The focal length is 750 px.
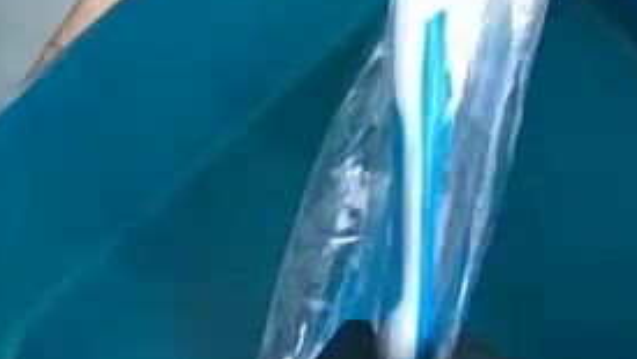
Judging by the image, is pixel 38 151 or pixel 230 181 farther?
pixel 230 181

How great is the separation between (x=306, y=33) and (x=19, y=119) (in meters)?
0.071

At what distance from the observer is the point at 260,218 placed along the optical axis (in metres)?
0.178

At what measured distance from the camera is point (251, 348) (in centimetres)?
17.1

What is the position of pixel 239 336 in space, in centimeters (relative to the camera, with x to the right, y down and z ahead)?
(-1.8, 3.6, 17.2)

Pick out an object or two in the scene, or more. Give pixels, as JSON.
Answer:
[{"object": "wrapped blue toothbrush", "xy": [443, 77]}]

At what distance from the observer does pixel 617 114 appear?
177mm

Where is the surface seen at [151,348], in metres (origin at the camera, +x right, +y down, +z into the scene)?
(-0.039, 0.039, 0.173)

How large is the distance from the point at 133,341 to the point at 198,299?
18 mm

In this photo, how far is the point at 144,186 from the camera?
175 millimetres

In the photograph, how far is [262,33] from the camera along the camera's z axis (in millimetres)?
160

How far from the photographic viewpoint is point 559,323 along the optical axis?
0.168 meters

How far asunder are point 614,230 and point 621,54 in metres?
0.043

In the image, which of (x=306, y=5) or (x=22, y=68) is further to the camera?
(x=22, y=68)

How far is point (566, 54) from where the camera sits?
180 mm

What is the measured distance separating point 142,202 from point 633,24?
124mm

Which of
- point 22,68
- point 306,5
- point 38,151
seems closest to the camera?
point 38,151

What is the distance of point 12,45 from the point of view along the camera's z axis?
177mm
